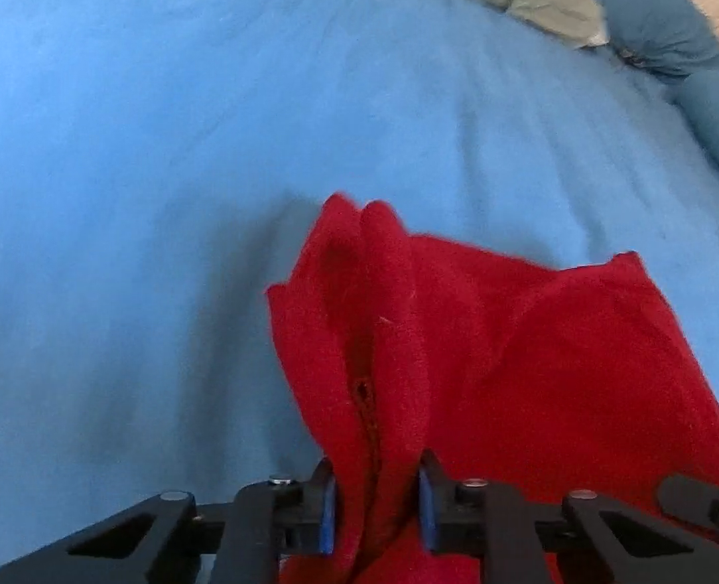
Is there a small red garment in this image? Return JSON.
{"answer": true}
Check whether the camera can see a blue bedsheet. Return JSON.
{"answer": true}
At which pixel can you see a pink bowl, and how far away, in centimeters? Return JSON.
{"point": null, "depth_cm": null}
